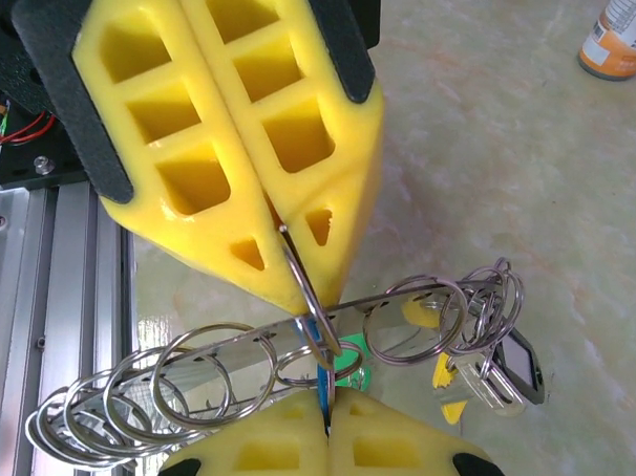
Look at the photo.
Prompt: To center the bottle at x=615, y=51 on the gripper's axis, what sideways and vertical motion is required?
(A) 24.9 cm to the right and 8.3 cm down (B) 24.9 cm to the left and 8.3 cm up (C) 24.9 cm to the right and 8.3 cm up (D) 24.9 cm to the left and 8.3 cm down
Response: (C)

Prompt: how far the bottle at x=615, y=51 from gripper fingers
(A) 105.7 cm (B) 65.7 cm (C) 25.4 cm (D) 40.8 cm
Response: (D)

